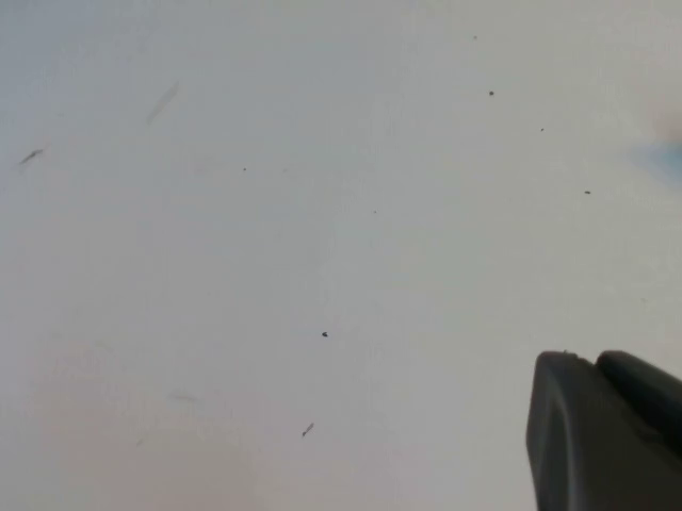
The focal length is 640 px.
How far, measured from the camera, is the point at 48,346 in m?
0.297

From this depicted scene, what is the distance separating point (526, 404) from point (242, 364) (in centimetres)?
11.9

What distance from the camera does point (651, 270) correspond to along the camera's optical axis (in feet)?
0.991

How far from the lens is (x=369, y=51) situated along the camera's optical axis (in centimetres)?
48.2

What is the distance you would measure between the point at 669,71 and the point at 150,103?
1.142 feet

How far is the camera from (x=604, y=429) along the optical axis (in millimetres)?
85

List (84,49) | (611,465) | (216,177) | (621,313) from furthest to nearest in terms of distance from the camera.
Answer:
(84,49) > (216,177) > (621,313) > (611,465)

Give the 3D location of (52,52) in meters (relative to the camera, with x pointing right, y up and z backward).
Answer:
(-0.224, 0.172, -0.514)

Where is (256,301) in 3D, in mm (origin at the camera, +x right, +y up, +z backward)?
(-39, -15, -307)

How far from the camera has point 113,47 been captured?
20.19 inches

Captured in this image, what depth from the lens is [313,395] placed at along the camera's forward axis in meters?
0.266

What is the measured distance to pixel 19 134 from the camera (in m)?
0.432

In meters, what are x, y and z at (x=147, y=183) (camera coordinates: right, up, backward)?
(-0.112, 0.051, -0.382)

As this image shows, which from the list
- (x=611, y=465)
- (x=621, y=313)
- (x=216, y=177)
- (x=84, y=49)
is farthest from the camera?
(x=84, y=49)

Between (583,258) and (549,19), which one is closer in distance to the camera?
(583,258)

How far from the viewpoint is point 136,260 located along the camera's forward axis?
33.4 centimetres

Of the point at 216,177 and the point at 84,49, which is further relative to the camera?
the point at 84,49

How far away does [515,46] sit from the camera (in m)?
0.472

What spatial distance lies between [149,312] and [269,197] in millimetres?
98

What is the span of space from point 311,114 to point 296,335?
0.620ft

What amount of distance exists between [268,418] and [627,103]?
302mm

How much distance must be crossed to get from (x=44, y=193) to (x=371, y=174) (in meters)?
0.192
